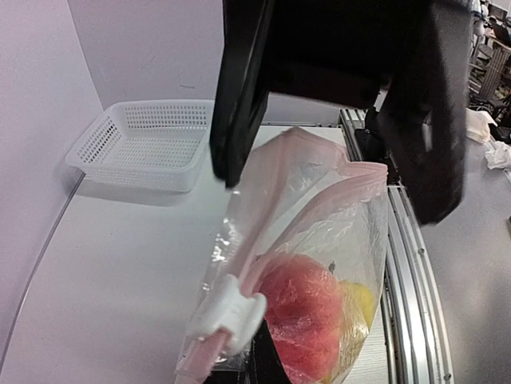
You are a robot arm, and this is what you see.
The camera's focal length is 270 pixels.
Q: left or right of the gripper, the bag at <325, 291>?
A: Right, as far as I can tell.
Q: Need the left-right offset of the red fruit at <302, 315> wrt the fingertips.
A: Just about 2.5 centimeters right.
Q: Would the bag at <325, 291> remain out ahead of the end effector after it moves 6 centimeters forward?
A: no
